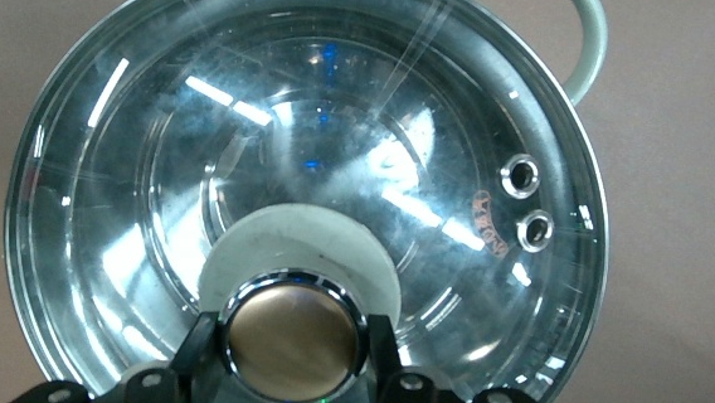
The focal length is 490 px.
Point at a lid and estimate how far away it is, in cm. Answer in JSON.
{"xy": [336, 82], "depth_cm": 23.8}
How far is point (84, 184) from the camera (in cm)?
21.4
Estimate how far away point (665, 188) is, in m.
0.323
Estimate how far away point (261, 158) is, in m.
0.261
